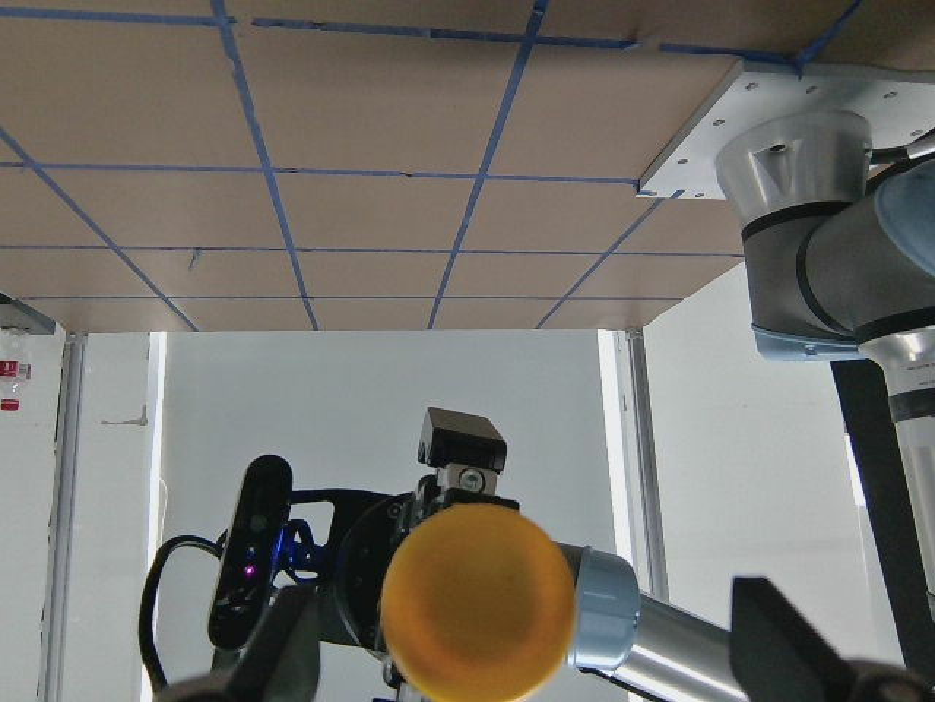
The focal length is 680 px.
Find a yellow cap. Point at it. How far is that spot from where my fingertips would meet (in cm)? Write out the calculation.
Where the fingertips would meet: pixel (520, 596), depth ≈ 16.0 cm
Yellow cap: pixel (478, 585), depth ≈ 20.5 cm
Forward = object depth - fingertip depth = 20.5 - 16.0 = 4.5 cm
Right of the fingertips ≈ -0.9 cm
Down from the fingertips ≈ 1.3 cm
Total distance = √(forward² + right² + down²) = √(4.5² + (-0.9)² + 1.3²) = 4.8 cm
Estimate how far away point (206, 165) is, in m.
0.736
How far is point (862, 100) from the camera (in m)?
0.650
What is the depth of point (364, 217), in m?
0.887
